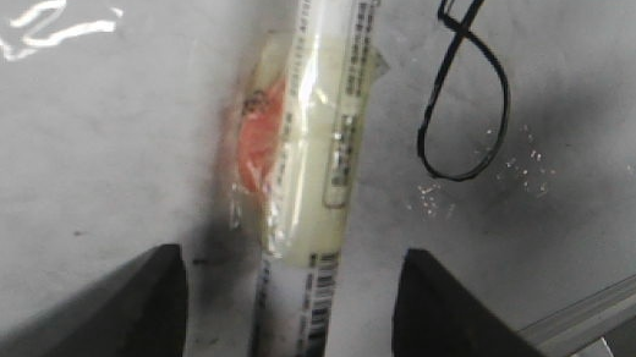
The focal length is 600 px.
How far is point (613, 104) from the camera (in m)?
0.233
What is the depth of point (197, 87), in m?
0.121
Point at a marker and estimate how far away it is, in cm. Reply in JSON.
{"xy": [329, 75], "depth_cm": 10.9}
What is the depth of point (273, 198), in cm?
11.4
